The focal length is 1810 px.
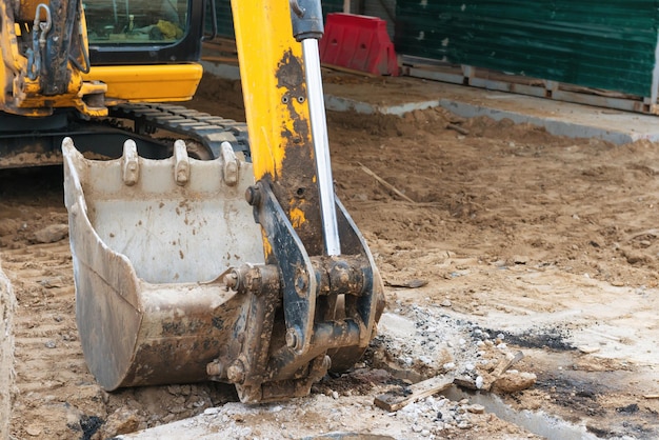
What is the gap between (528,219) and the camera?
13.0 meters

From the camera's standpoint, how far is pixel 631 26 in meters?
18.8

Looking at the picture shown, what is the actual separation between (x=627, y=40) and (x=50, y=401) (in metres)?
12.6

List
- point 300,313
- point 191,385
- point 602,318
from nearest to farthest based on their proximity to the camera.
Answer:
point 300,313, point 191,385, point 602,318

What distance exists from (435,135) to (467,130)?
429 millimetres

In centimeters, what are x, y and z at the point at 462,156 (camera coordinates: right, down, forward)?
(122, -58, 1657)

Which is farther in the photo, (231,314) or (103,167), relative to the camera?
(103,167)

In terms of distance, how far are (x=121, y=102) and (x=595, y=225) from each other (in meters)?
3.44

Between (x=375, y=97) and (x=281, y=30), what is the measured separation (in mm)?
13620

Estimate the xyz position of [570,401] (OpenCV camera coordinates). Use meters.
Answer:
(0.97, 0.73, 7.31)

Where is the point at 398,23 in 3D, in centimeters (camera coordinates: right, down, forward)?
(91, -260, 2397)

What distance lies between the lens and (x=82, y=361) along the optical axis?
26.3 feet

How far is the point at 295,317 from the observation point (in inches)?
239

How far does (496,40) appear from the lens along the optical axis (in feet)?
69.9

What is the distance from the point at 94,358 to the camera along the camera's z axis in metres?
7.59

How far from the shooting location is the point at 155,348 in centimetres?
679

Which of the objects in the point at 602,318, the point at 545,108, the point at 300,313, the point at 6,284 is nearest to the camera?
the point at 6,284

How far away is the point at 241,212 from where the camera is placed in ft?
30.4

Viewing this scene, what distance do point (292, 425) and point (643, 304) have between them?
11.3 feet

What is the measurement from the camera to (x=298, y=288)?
602cm

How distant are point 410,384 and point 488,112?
36.4 feet

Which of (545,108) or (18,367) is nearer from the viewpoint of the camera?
(18,367)

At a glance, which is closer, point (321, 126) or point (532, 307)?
point (321, 126)
